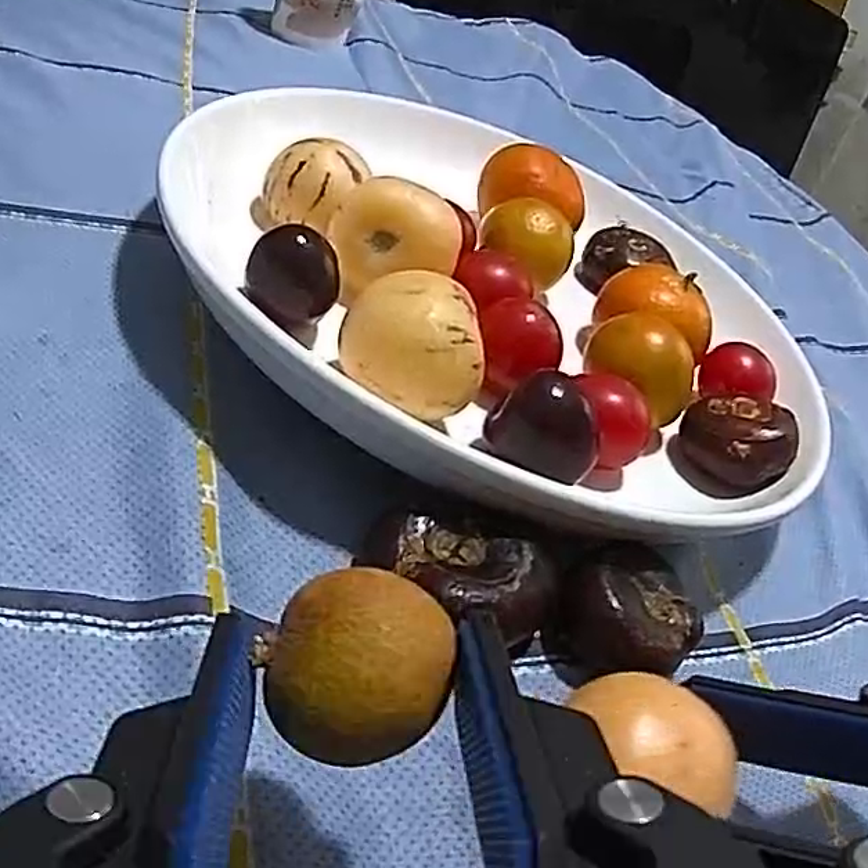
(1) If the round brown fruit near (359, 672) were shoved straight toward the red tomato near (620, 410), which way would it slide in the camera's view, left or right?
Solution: Right.
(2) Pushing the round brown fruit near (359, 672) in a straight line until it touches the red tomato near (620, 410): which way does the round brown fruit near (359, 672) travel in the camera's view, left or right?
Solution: Right.
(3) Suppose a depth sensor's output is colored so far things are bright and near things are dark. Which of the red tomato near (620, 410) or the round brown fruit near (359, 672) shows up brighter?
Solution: The red tomato.
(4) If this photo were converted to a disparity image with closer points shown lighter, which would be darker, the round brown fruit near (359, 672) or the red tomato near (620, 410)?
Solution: The red tomato.
